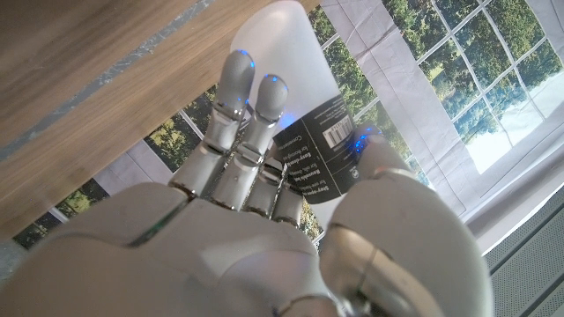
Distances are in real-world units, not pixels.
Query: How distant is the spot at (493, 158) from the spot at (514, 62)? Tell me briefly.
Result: Straight line: 27.6 cm.
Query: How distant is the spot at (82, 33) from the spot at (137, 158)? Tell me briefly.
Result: Straight line: 39.2 cm.
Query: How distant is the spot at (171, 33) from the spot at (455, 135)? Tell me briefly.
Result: Straight line: 75.9 cm.
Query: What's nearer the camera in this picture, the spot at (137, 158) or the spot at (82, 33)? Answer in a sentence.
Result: The spot at (82, 33) is in front.
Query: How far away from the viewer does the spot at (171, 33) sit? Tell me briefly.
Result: Roughly 25.4 cm.
